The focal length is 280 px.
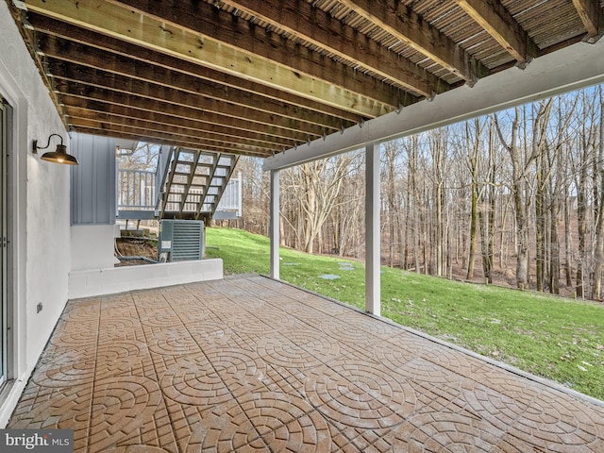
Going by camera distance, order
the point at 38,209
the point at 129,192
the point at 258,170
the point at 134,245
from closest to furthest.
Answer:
the point at 38,209 → the point at 129,192 → the point at 134,245 → the point at 258,170

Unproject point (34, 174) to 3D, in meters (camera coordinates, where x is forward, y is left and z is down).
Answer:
(2.46, 2.34, -0.46)

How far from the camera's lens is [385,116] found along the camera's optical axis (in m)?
3.72

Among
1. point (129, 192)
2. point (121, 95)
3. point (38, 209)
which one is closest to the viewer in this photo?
point (38, 209)

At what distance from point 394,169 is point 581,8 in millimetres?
10139

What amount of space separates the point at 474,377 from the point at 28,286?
12.4ft

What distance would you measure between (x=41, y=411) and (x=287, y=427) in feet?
5.56

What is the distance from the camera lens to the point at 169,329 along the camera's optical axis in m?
3.34

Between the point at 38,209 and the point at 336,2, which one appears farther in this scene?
the point at 38,209

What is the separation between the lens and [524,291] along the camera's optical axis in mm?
7188

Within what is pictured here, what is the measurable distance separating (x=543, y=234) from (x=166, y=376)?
356 inches

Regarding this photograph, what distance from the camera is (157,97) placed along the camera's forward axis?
3256 mm

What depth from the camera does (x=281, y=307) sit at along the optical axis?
4.26 metres

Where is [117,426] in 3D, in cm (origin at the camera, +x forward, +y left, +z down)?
(178, 117, 126)

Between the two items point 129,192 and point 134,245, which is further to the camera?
point 134,245

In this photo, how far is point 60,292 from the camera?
382cm

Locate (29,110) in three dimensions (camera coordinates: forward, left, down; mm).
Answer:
(2314, 2235, -949)

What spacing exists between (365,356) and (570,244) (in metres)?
7.38

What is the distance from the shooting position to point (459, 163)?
9477mm

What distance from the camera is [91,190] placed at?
16.3ft

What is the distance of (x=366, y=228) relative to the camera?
409 centimetres

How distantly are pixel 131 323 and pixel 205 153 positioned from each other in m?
3.86
